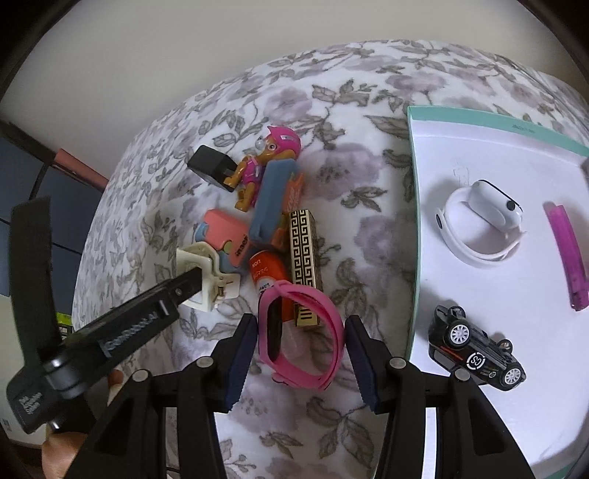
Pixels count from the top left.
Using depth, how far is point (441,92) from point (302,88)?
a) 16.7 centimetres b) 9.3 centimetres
a
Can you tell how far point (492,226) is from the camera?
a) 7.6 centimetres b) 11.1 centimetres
b
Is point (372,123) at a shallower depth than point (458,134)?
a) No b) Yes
a
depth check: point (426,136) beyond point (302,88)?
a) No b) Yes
a
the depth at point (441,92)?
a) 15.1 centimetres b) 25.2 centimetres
a
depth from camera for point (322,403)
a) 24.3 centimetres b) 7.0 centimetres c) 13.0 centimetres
c
